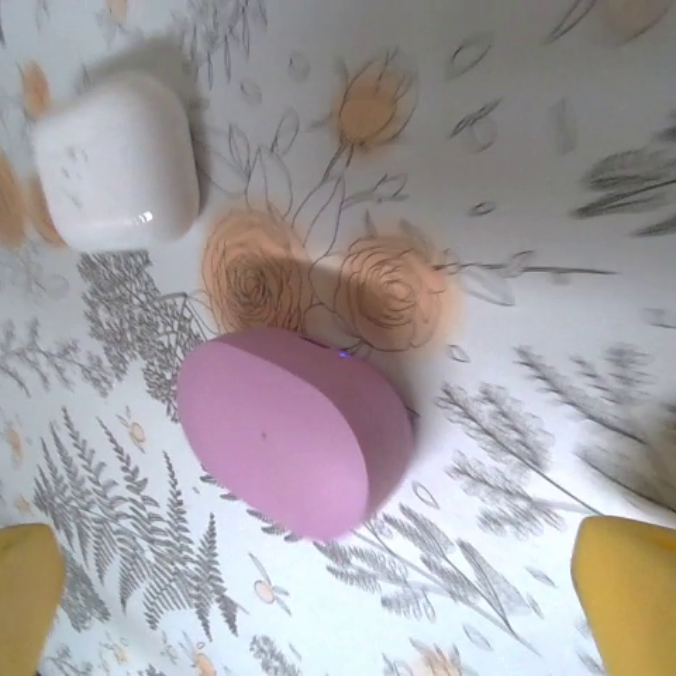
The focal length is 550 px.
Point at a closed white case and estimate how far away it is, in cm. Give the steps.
Position in the image: (117, 162)
Endpoints: (96, 84), (139, 248)
Span in the image = √((139 - 96)² + (248 - 84)²) = 170 px
Actual span ≈ 4.3 cm
Distance from the camera = focal length · actual span / span in the image = 550 · 4.3 / 170 = 13.9 cm
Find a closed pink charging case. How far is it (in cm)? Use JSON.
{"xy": [293, 434], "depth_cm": 11.6}
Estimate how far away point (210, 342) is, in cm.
12.7
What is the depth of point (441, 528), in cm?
12.9
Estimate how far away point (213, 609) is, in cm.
20.5
